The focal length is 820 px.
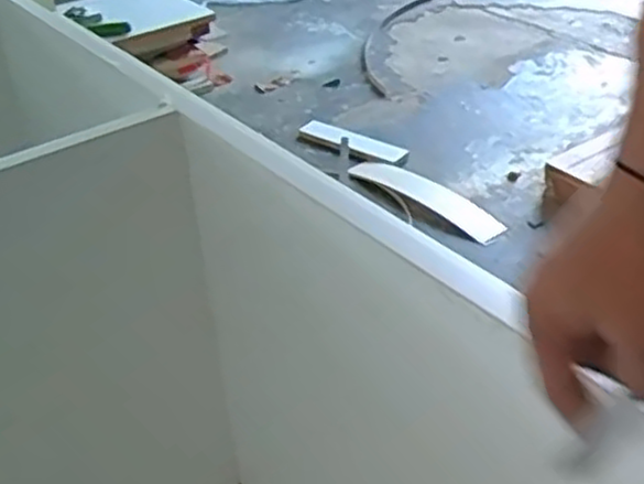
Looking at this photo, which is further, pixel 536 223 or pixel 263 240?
pixel 536 223

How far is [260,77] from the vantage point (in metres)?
1.939

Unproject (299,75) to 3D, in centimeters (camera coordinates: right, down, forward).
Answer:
(-5.3, -40.0, 197.1)

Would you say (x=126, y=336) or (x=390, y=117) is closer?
(x=126, y=336)

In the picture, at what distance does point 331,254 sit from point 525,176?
34.58 inches

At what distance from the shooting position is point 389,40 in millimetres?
2114

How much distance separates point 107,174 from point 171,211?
0.061 metres

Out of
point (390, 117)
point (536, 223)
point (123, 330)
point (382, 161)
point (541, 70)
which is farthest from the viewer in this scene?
point (541, 70)

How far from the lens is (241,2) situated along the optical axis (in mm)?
2452

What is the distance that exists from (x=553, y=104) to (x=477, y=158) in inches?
12.02

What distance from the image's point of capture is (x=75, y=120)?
132.5 cm

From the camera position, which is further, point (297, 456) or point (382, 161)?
point (382, 161)

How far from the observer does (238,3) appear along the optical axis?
2.436 meters

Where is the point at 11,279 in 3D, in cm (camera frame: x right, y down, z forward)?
(-23.1, 2.8, 61.0)

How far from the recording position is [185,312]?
720mm

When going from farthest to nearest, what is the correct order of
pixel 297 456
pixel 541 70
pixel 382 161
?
pixel 541 70, pixel 382 161, pixel 297 456

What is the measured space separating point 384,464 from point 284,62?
141.7 centimetres

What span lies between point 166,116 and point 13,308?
188mm

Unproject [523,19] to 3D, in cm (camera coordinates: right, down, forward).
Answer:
(54.9, -60.6, 223.0)

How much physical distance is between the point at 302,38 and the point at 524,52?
1.861 feet

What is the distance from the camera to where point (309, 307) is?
737mm

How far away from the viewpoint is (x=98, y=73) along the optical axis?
1.275 meters

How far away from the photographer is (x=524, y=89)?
1.827 metres
